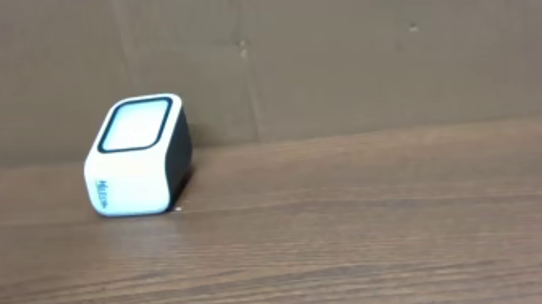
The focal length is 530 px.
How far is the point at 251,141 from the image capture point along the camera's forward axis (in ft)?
2.18

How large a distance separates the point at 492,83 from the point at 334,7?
19.3cm

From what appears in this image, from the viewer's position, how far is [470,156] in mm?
528

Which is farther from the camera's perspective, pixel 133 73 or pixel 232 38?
pixel 133 73

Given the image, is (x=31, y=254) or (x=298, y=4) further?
(x=298, y=4)

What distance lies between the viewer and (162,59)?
2.112ft

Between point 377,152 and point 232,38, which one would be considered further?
point 232,38

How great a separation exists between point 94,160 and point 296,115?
0.790 ft

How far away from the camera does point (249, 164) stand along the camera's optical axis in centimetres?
60.4

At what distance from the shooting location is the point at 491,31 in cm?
55.4

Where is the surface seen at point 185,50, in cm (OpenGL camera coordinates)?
(-10.3, 12.1, -63.3)

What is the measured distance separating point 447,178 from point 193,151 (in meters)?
0.32

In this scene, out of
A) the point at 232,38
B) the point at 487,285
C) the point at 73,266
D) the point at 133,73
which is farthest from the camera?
the point at 133,73

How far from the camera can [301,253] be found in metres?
0.43

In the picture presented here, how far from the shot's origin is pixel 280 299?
383 millimetres

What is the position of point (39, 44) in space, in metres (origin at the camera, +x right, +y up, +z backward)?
(-0.295, 0.137, -0.670)

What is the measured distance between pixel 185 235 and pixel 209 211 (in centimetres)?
4.1

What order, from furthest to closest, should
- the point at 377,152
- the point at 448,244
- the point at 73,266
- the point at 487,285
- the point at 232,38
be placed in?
the point at 232,38 → the point at 377,152 → the point at 73,266 → the point at 448,244 → the point at 487,285

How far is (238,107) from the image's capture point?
64.9 cm

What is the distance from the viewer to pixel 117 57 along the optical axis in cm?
65.5

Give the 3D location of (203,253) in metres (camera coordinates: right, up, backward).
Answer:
(-0.059, -0.088, -0.457)

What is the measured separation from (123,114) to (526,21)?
0.44 metres

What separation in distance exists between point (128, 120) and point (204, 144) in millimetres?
130
